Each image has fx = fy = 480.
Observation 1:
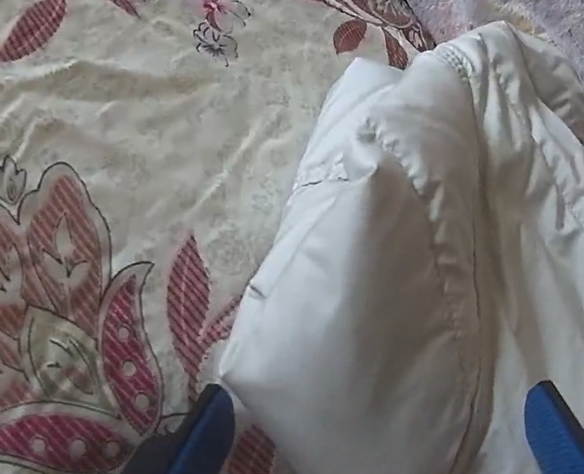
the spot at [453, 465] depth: 10.9 cm
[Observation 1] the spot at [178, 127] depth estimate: 14.9 cm
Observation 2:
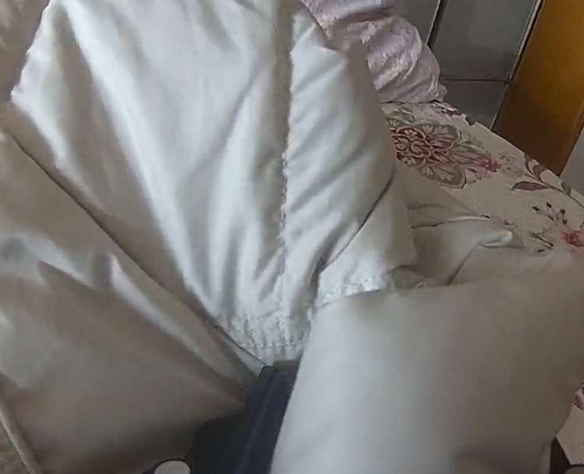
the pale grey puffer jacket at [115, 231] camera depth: 11.5 cm
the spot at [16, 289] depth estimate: 10.1 cm
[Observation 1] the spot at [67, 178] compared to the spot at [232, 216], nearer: the spot at [67, 178]
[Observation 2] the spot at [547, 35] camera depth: 126.4 cm
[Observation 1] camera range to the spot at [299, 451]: 10.5 cm
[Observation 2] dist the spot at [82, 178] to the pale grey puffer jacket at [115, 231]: 1.7 cm
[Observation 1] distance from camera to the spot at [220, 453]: 9.7 cm
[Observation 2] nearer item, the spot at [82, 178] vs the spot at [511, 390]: the spot at [511, 390]
